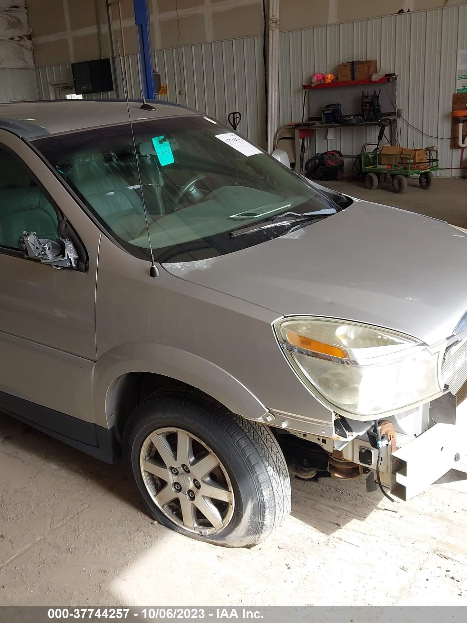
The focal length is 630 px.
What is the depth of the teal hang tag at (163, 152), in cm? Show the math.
Endpoints: (158, 136), (167, 165)
Actual span ≈ 13.6 cm
Apparent span = √((167 − 158)² + (165 − 136)²) = 30 px
Distance from the camera = focal length × actual span / apparent span = 630 × 13.6 / 30 = 285.6 cm
